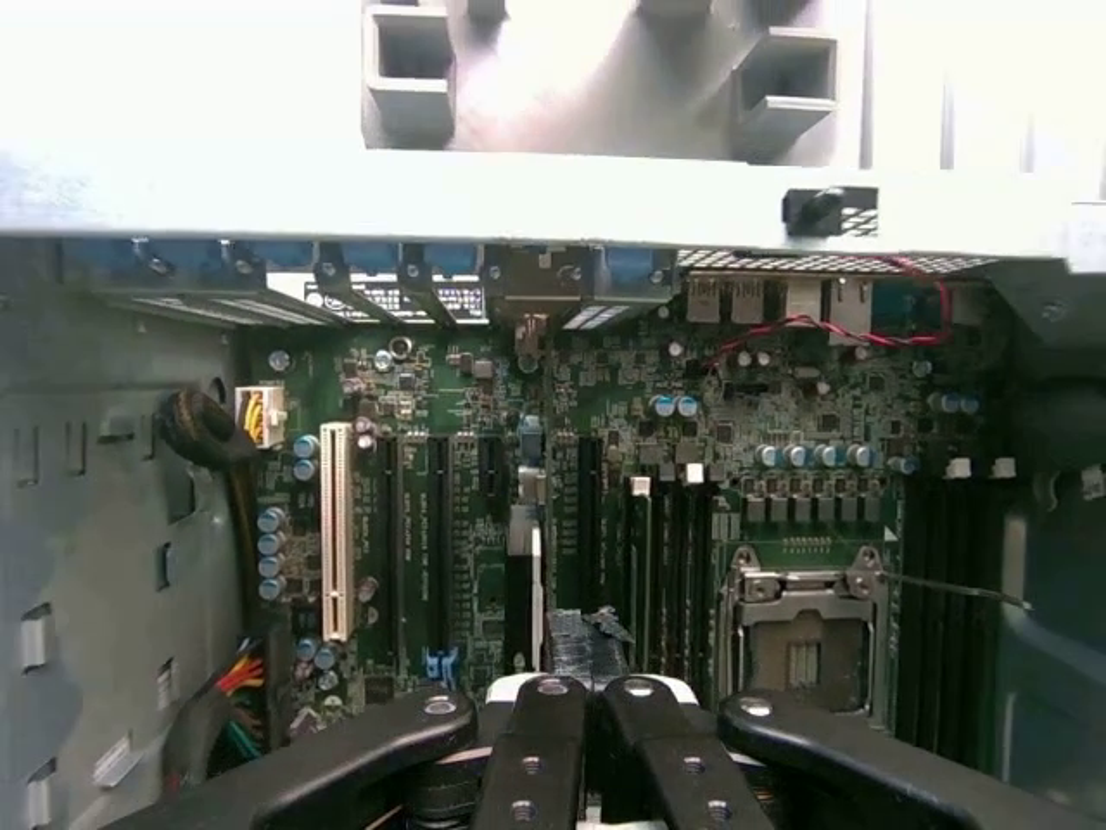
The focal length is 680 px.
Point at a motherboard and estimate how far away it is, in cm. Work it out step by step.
Location: (688, 479)
Endpoints: (260, 515), (902, 496)
Size in pixels = √((902 - 260)² + (515 - 496)²) = 642 px
Actual size ≈ 27.0 cm
Distance = focal length · actual size / size in pixels = 680 · 27.0 / 642 = 28.6 cm
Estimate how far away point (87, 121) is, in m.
0.272
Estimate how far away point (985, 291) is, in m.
0.271
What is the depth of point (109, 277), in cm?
16.3
